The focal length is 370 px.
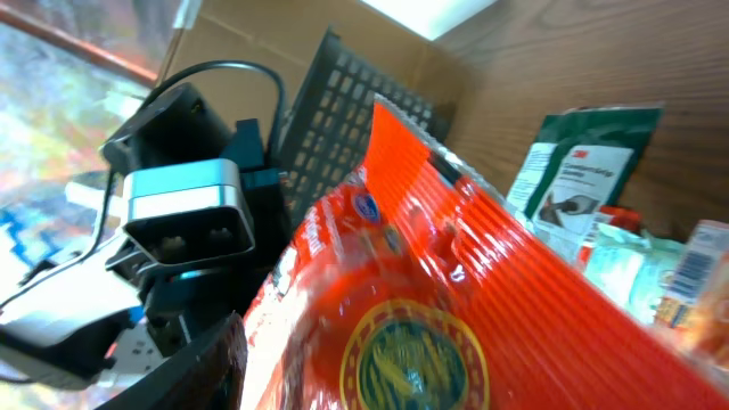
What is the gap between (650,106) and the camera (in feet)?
1.056

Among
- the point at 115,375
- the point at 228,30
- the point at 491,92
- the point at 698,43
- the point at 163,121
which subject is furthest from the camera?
the point at 228,30

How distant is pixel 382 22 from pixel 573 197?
843 millimetres

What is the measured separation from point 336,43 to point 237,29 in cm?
47.3

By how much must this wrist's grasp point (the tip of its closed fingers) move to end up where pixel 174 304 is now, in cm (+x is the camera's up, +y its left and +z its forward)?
(-1.1, 8.4, 7.1)

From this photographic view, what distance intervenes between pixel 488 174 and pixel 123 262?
0.436m

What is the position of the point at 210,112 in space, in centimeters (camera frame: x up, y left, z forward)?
(5.3, 8.7, 21.2)

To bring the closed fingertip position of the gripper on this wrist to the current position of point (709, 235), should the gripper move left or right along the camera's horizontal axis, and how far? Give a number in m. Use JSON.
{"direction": "right", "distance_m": 0.191}

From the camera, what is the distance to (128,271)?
26.8 cm

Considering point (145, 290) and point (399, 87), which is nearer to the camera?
point (145, 290)

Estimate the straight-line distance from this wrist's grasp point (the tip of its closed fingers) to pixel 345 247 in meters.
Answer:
0.024

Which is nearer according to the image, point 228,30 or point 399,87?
point 399,87

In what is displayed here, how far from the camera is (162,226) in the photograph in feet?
0.435

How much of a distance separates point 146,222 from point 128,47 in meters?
1.067

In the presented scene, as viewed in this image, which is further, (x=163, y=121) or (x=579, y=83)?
(x=579, y=83)

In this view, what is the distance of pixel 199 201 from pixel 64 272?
26.0cm

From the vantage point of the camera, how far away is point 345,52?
0.612 meters

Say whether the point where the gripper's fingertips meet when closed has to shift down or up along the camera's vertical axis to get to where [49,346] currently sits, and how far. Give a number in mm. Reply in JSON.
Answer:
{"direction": "down", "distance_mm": 115}

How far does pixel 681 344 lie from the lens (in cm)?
19.3

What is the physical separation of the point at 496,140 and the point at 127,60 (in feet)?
3.146

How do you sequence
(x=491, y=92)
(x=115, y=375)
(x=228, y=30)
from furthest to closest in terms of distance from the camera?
(x=228, y=30)
(x=491, y=92)
(x=115, y=375)

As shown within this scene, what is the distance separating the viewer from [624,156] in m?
0.320

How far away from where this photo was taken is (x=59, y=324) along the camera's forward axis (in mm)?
361

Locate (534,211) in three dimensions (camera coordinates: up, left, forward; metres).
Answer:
(-0.008, -0.179, 0.379)

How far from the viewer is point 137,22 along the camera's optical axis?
3.111ft

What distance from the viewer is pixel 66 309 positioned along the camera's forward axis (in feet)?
1.114

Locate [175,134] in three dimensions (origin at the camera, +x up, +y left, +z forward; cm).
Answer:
(3.8, 10.2, 20.2)
